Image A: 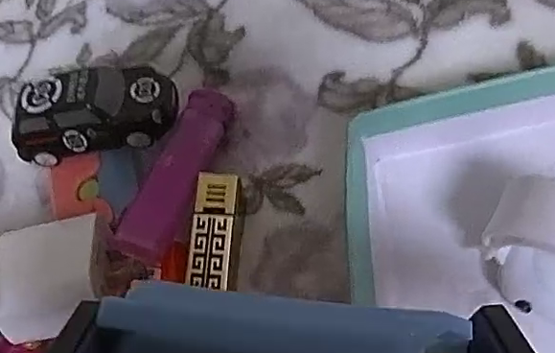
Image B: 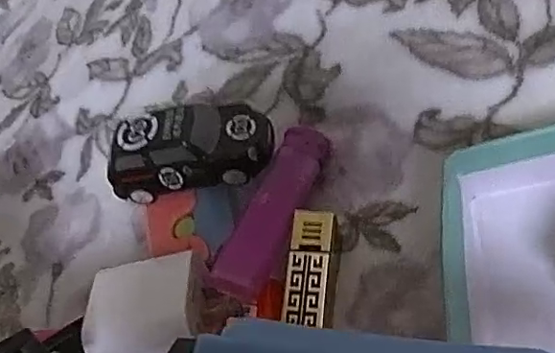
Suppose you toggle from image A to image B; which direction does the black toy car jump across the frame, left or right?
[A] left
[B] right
B

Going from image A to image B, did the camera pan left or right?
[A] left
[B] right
A

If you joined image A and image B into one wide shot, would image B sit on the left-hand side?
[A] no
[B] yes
B

